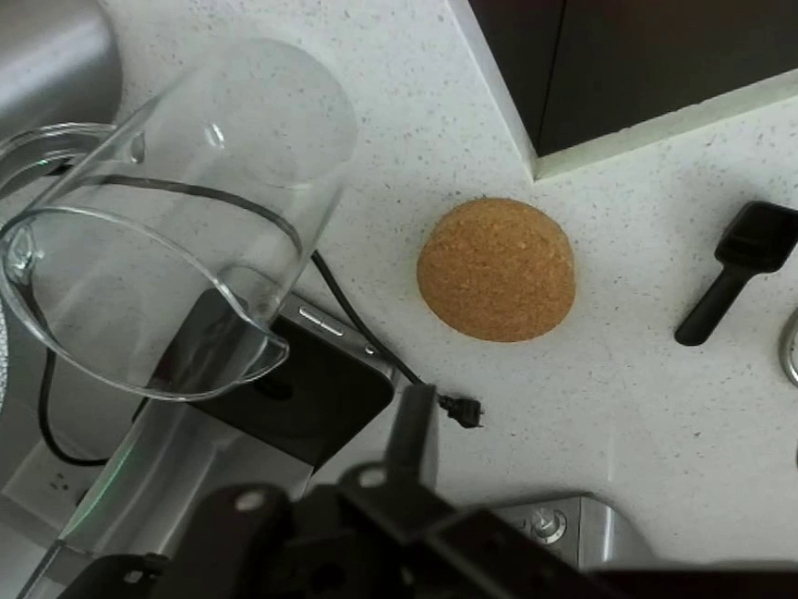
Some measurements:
Range to the brown jar lid at (497, 287), in centimeters? Digits only.
47.7

How far off is the black scoop at (760, 238) from whoever took this picture, in centimeters? Digits only.
45.1

So how far is the brown jar lid at (497, 287) from the black scoop at (760, 238), in centimeters? Digits only.
17.9

is the brown jar lid at (497, 287) thinner than 6 cm across
Reply YES or NO.
NO

